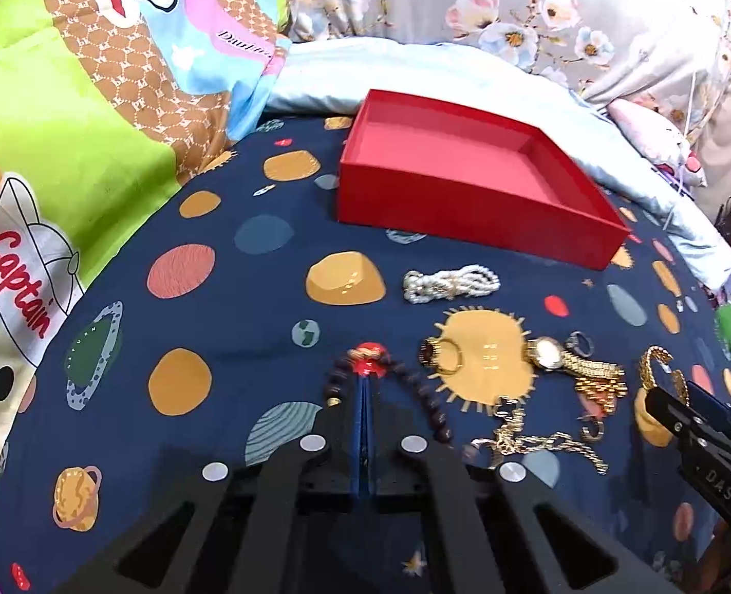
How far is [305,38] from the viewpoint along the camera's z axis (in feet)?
2.76

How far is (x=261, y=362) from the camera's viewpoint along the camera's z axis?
14.5 centimetres

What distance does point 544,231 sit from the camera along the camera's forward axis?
0.669 ft

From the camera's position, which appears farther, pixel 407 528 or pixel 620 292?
pixel 620 292

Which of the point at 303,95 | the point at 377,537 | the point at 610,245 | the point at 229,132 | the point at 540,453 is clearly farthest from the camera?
the point at 303,95

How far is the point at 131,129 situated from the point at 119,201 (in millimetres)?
79

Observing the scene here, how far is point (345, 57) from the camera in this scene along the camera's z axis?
588mm

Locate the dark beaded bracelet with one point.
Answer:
(415, 381)

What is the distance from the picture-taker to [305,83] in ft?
1.23

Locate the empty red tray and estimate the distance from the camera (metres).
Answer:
(466, 206), 0.199 metres

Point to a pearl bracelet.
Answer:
(451,283)

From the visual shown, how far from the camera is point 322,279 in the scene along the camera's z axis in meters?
0.18

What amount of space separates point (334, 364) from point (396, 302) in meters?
0.05

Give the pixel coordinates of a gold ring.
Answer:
[441, 355]

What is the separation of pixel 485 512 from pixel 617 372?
174 mm

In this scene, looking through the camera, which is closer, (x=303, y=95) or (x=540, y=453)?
(x=540, y=453)

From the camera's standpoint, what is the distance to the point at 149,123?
0.22 meters

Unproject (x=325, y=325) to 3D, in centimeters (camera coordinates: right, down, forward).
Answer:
(-2.1, 1.5, 16.4)

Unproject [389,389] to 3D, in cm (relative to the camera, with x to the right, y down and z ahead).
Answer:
(1.1, 4.4, 14.5)

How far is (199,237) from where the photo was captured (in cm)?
20.0

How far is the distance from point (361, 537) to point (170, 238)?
221 mm
